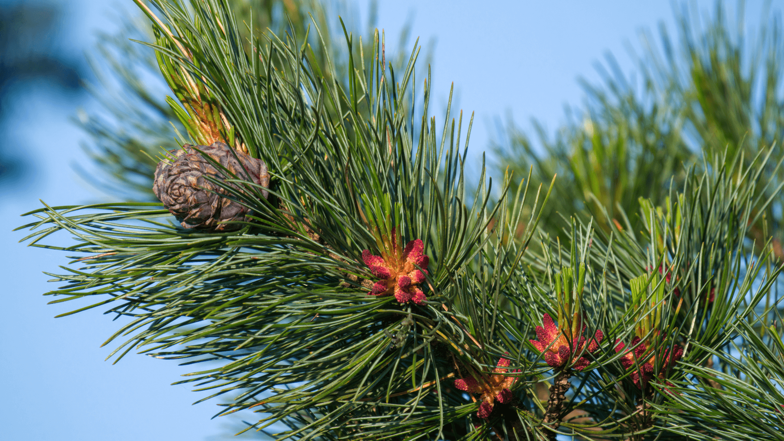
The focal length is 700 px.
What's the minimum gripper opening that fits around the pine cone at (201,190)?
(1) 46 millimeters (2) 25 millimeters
1
